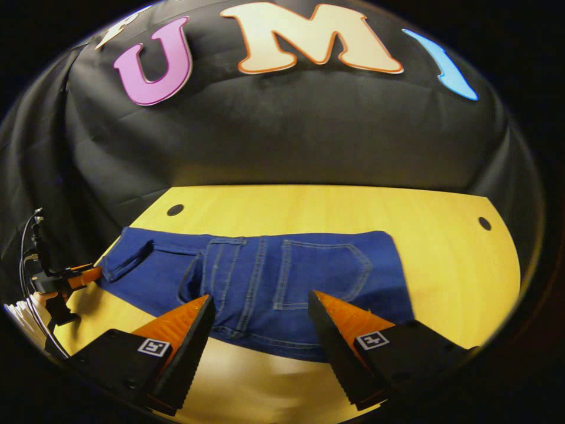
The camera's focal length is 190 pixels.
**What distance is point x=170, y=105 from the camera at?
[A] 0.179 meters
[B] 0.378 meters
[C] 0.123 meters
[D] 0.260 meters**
B

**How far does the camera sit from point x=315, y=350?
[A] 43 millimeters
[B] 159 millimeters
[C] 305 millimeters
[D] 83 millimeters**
B

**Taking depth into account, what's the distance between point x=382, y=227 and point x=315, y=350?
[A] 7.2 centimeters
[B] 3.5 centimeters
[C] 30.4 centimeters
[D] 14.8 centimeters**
C

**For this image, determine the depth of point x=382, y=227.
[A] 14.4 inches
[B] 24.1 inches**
A

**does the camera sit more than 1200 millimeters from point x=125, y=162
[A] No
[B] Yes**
A

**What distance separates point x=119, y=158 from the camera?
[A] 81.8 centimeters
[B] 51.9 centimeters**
B

